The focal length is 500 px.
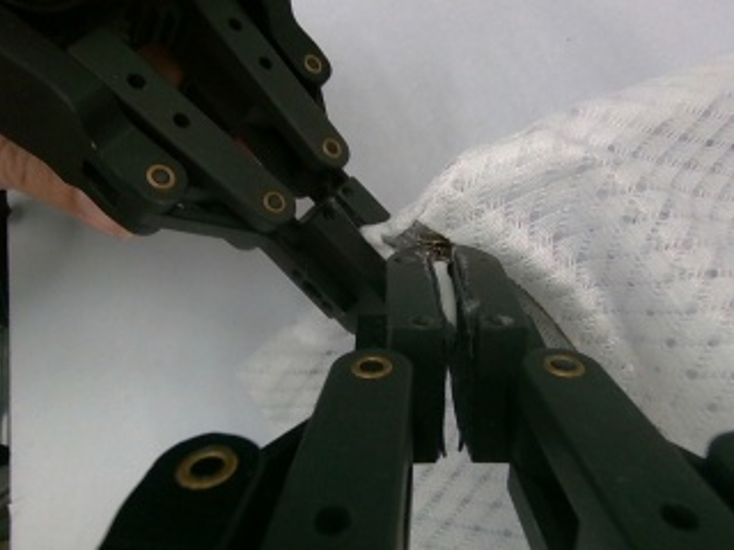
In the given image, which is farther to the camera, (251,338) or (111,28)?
(251,338)

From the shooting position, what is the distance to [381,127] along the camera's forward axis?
0.640ft

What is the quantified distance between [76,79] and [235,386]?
10.4cm

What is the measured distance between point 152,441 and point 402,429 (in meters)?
0.14

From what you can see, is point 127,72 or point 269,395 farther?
point 269,395

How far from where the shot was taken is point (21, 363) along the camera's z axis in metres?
0.22

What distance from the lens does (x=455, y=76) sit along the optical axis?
7.56 inches

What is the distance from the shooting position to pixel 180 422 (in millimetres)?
171

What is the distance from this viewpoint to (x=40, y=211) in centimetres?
26.1

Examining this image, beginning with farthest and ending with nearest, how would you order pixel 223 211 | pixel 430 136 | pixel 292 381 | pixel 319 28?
pixel 319 28 → pixel 430 136 → pixel 292 381 → pixel 223 211

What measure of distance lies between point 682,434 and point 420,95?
14.9 cm

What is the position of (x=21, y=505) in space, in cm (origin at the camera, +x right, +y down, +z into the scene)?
(-11.9, 8.0, 18.2)

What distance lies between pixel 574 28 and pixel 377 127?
3.25 inches

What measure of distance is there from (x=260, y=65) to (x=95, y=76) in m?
0.04

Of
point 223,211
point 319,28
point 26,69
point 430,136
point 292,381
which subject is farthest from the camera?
point 319,28

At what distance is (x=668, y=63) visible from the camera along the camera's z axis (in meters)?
0.16

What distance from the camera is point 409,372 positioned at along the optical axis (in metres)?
0.07

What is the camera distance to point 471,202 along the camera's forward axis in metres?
0.09

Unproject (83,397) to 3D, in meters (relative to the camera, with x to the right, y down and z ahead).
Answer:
(-0.104, 0.045, 0.193)

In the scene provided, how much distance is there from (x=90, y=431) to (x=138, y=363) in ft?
0.09

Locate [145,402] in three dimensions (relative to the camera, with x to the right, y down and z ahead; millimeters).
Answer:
(-77, 44, 181)

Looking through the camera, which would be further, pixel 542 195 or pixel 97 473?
pixel 97 473

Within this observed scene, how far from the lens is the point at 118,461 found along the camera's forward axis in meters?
0.17
